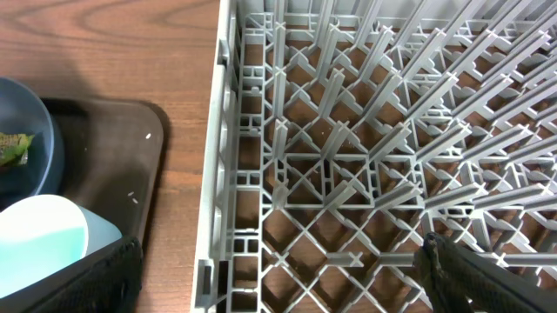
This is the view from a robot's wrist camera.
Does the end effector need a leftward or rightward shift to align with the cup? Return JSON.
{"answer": "left"}
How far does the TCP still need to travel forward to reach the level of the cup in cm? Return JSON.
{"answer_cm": 11.0}
